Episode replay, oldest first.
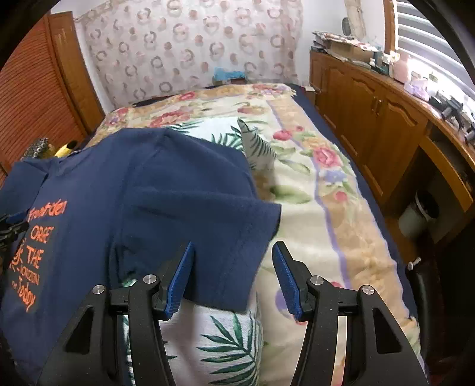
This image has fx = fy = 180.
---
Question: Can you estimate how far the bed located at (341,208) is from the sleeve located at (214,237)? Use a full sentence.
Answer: In the real scene, the sleeve located at (214,237) and the bed located at (341,208) are separated by 43.9 cm, point to point.

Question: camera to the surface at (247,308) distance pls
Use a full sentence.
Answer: The surface at (247,308) appears at a camera distance of 10.5 cm.

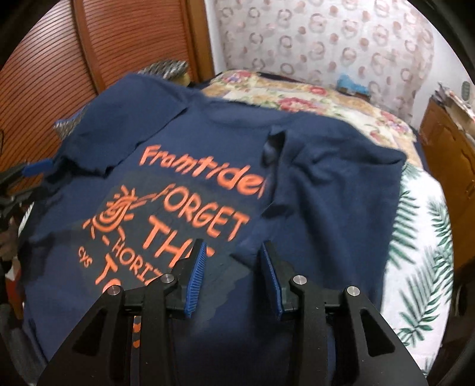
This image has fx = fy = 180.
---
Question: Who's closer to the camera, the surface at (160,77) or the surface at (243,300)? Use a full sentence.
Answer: Weighing the surface at (160,77) against the surface at (243,300) for camera distance, the nearer is the surface at (243,300).

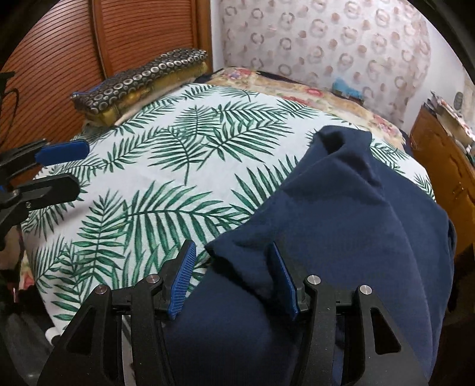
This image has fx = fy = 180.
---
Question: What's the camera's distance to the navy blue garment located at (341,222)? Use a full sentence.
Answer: The z-distance from the camera to the navy blue garment located at (341,222) is 13.0 cm.

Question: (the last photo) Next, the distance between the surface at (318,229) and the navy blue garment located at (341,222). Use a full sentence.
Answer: Measured point to point, the surface at (318,229) and the navy blue garment located at (341,222) are 2.4 cm apart.

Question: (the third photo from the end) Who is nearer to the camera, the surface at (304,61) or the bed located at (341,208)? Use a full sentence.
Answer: In the comparison between the surface at (304,61) and the bed located at (341,208), the closer to the camera is the bed located at (341,208).

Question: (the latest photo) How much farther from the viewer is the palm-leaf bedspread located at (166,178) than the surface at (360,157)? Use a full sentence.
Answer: Taking the surface at (360,157) as the reference, the palm-leaf bedspread located at (166,178) is farther away by 4.0 cm.

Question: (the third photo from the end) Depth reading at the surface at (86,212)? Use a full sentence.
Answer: Seen from the camera, the surface at (86,212) lies at a depth of 17.3 cm.

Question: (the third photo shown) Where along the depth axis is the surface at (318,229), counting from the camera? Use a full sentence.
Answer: The estimated depth of the surface at (318,229) from the camera is 12.9 cm.

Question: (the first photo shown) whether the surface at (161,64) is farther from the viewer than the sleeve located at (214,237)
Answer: yes

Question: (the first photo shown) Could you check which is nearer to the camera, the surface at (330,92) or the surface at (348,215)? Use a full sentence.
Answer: Of the two, the surface at (330,92) and the surface at (348,215), the one nearest the camera is the surface at (348,215).

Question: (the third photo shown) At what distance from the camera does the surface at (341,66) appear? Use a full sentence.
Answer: In camera coordinates, the surface at (341,66) has a depth of 123.0 cm.

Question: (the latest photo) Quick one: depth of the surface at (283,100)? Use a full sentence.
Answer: The surface at (283,100) has a depth from the camera of 29.9 cm.

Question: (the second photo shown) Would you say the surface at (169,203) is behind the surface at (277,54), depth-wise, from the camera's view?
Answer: no

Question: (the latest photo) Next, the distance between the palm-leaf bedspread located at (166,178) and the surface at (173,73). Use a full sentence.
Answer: Taking depth into account, the palm-leaf bedspread located at (166,178) and the surface at (173,73) are 27.6 cm apart.

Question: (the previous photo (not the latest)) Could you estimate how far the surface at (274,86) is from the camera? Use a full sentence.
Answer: The z-distance from the camera to the surface at (274,86) is 101.9 cm.

